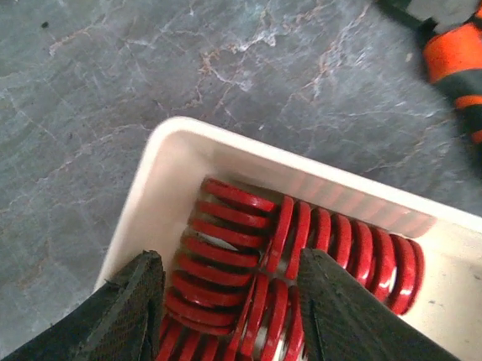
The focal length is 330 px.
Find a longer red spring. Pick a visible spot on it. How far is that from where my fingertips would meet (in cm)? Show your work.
Where the fingertips would meet: at (234, 283), depth ≈ 9.5 cm
Longer red spring: at (373, 256), depth ≈ 11.7 cm
Ahead = object depth - fingertip depth = 11.7 - 9.5 = 2.2 cm
Right of the fingertips ≈ 5.0 cm
Down from the fingertips ≈ -0.2 cm
Distance = √(ahead² + right² + down²) = √(2.2² + 5.0² + (-0.2)²) = 5.5 cm
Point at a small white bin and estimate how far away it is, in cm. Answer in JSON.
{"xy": [454, 311], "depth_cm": 13.4}
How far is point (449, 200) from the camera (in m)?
0.140
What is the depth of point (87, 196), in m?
0.156
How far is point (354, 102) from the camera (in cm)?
14.9
